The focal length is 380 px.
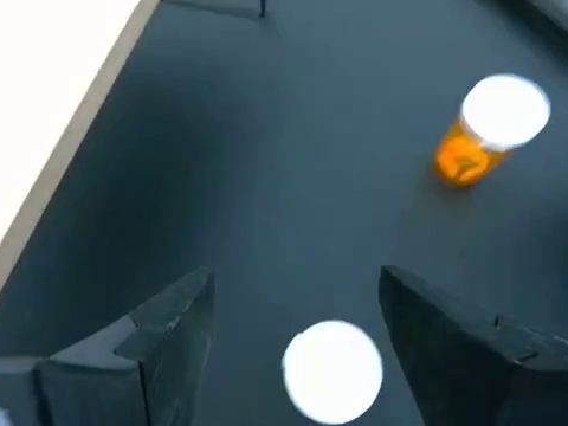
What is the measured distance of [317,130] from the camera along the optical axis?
1.008 ft

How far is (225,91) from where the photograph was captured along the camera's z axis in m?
0.324

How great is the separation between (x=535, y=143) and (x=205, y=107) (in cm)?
25.9

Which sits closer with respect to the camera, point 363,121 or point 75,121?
point 75,121

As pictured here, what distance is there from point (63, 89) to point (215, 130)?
0.550 ft

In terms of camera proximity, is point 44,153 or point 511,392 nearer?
point 511,392

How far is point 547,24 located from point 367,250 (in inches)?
10.07

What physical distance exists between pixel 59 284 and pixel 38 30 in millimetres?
175

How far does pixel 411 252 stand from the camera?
268 millimetres

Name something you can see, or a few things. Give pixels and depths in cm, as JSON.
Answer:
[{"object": "white-capped bottle", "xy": [333, 369], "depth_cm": 18.1}]

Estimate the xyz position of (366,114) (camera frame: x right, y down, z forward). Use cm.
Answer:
(6.5, -8.0, 31.2)

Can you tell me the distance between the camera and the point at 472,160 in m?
0.257

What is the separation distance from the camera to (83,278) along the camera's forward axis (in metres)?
0.264

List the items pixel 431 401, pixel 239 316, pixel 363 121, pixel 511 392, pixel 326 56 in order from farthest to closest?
1. pixel 326 56
2. pixel 363 121
3. pixel 239 316
4. pixel 431 401
5. pixel 511 392

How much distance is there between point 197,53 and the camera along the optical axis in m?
0.341

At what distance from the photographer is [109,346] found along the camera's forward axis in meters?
0.060

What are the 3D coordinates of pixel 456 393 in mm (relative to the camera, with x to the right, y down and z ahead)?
(32, 34, 74)

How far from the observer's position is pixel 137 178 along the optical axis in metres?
0.294
